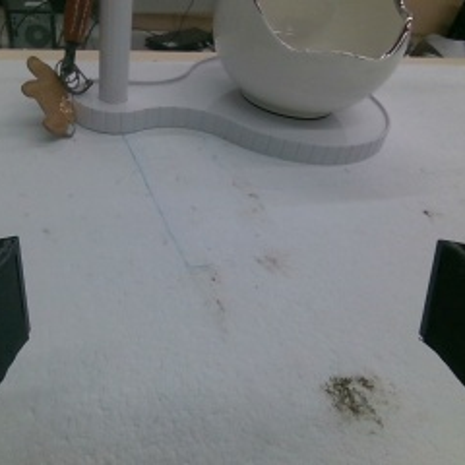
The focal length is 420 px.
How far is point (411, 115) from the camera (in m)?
0.392
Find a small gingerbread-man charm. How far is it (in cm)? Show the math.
Location: (43, 90)
Edge pixels: (27, 64), (72, 134)
Apparent size = √((72 − 27)² + (134 − 64)²) = 83 px
Real size ≈ 5.2 cm
Distance from the camera = focal length × real size ÷ apparent size = 420 × 5.2 ÷ 83 = 26.3 cm
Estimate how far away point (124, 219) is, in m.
0.224
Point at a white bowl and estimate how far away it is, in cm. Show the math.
Location: (310, 53)
Edge pixels: (221, 59), (400, 59)
Apparent size = 400 − 221 = 179 px
Real size ≈ 11.8 cm
Distance from the camera = focal length × real size ÷ apparent size = 420 × 11.8 ÷ 179 = 27.7 cm
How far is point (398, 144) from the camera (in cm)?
34.1
